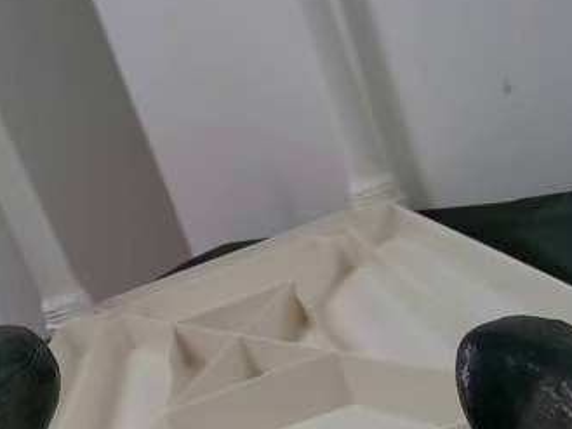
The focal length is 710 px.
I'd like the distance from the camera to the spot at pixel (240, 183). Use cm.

Depth: 88.4 cm.

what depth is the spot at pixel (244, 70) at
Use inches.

I'd estimate 32.2 in.

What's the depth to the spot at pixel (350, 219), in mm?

The spot at pixel (350, 219) sits about 682 mm away.

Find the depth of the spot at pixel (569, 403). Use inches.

Close to 3.0 in.

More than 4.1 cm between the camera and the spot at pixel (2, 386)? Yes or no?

Yes

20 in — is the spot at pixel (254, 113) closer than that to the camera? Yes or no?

No

